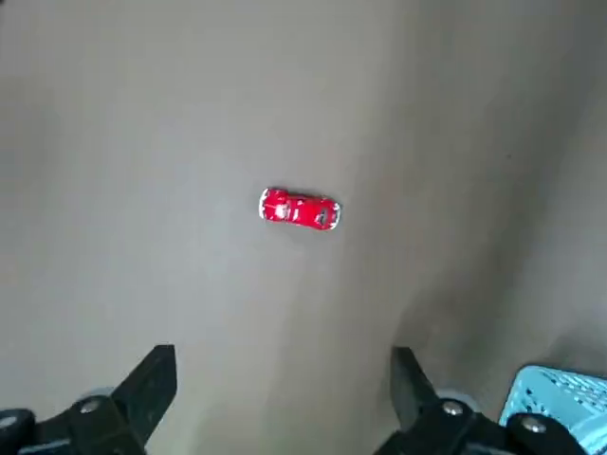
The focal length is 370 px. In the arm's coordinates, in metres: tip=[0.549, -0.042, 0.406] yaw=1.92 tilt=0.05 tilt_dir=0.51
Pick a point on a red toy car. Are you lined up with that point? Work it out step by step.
Red toy car: pixel (317, 212)
Going straight down, the gripper lands at: (301, 222)
Gap right in the image: about 0.022 m
Gap up in the image: about 0.014 m
Image right, in the arm's axes = (cos(yaw), sin(yaw)) = (cos(1.92), sin(1.92)) = (-0.342, 0.940)
Image up, in the arm's axes = (-sin(yaw), cos(yaw)) = (-0.940, -0.342)
Move = gap right * image right + gap up * image up = 0.022 * (-0.342, 0.940) + 0.014 * (-0.940, -0.342) = (-0.021, 0.016) m
New position = tip + move = (0.549, -0.042) + (-0.021, 0.016) = (0.528, -0.026) m
Length of the move = sqrt((-0.021)^2 + 0.016^2) = 0.026 m
Lined up (within 0.02 m)? 0.026 >= 0.02, so no
